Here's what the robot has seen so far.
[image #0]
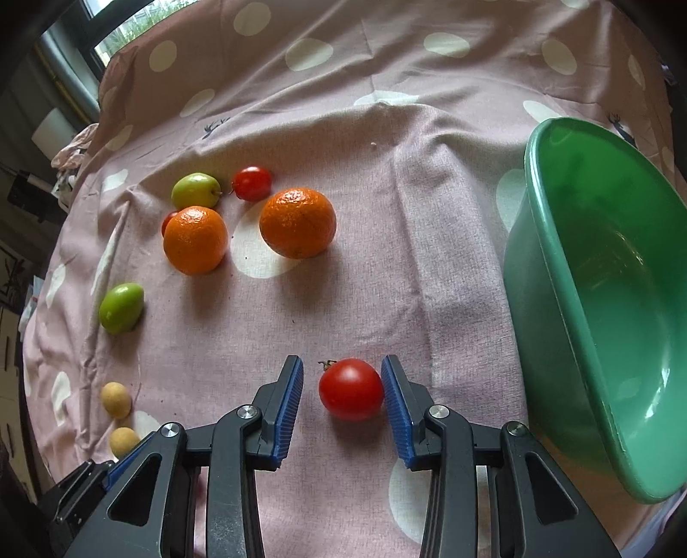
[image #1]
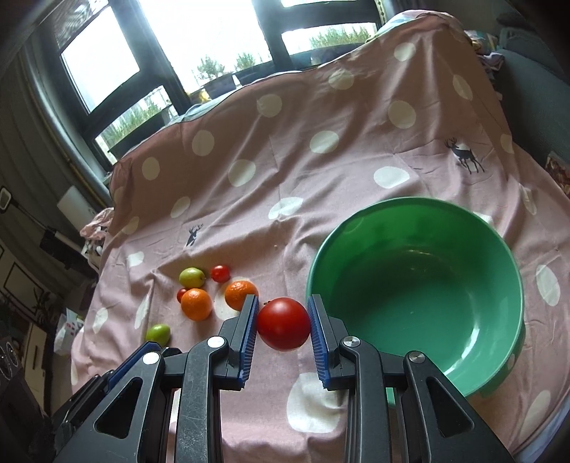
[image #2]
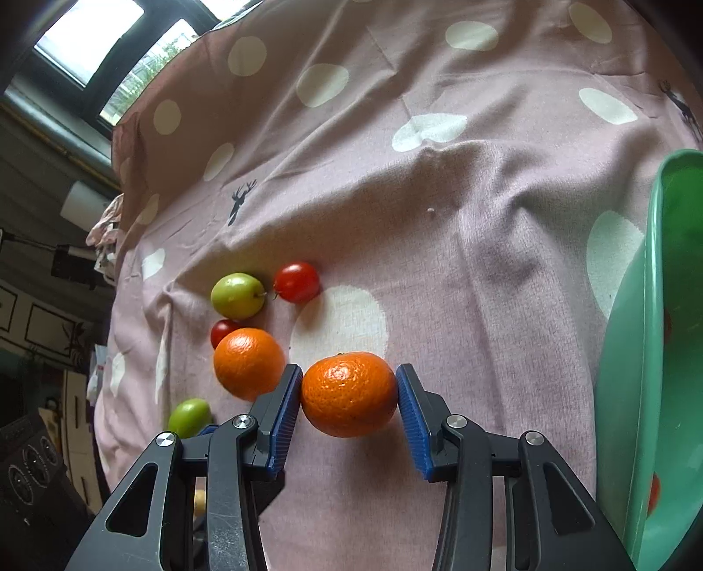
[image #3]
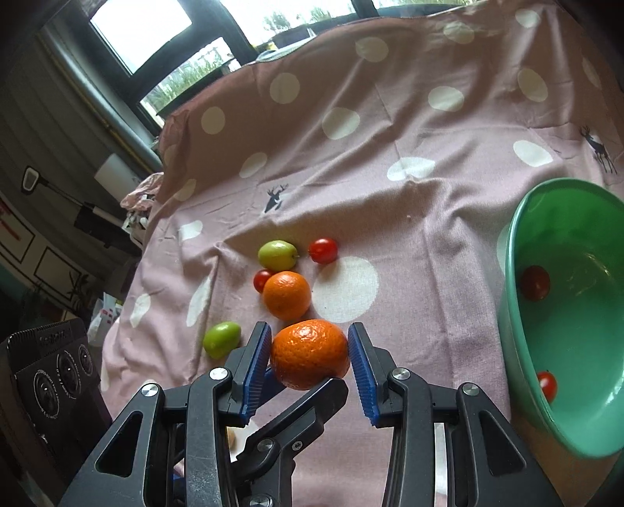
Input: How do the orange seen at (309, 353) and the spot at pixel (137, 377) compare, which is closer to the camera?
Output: orange seen at (309, 353)
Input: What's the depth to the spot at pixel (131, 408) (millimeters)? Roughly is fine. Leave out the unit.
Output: 53
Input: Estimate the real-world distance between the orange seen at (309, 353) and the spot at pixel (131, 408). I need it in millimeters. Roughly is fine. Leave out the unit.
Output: 78
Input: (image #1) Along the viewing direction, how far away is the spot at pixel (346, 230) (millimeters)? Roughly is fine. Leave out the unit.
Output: 220
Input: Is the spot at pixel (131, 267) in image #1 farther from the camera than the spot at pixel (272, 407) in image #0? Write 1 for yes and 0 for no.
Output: 1
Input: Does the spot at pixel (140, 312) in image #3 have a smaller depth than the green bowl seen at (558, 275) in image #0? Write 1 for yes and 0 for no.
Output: 0
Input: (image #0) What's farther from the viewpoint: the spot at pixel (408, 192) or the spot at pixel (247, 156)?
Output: spot at pixel (247, 156)
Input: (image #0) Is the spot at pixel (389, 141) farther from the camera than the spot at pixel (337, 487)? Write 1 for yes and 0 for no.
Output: 1
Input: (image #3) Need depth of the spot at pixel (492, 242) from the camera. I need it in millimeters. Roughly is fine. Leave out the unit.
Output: 170
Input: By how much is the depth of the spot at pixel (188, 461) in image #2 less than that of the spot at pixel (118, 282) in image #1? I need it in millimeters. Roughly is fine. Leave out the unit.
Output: 358
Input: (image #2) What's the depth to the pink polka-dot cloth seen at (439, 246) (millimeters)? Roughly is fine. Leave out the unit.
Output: 143
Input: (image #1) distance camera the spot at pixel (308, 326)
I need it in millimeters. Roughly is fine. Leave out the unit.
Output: 105
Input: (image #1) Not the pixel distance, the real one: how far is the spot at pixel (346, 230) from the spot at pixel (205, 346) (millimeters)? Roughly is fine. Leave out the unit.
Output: 182
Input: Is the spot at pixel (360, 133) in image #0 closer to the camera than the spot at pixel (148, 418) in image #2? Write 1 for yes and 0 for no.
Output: 1
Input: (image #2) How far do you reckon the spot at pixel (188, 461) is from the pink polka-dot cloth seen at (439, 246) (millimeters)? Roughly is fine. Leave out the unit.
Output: 151
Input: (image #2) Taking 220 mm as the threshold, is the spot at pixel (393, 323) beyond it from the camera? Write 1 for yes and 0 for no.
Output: 0
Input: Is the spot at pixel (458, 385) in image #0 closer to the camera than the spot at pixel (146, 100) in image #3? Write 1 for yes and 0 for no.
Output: 1
